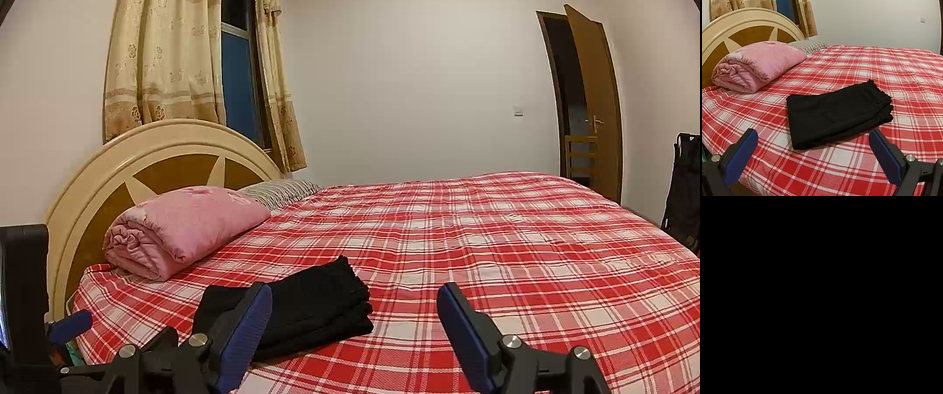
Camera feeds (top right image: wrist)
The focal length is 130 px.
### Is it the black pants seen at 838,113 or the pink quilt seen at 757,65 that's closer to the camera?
The black pants

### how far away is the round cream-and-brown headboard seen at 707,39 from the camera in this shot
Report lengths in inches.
Approx. 22.5 inches

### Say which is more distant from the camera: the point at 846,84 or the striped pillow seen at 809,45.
The striped pillow seen at 809,45

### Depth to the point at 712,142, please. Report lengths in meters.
Approx. 0.336 meters

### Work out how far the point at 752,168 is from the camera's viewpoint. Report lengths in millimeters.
Approx. 269 millimeters

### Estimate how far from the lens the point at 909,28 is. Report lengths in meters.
Approx. 1.669 meters

